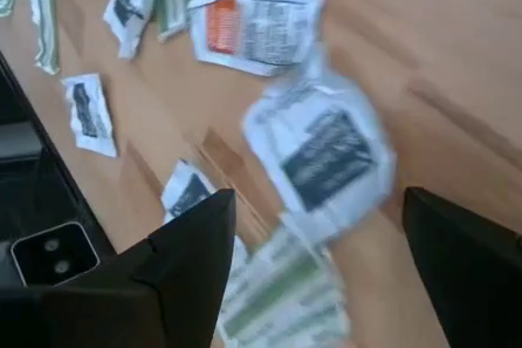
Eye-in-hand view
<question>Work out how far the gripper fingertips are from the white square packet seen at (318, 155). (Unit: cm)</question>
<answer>Estimated at 1.4 cm.</answer>
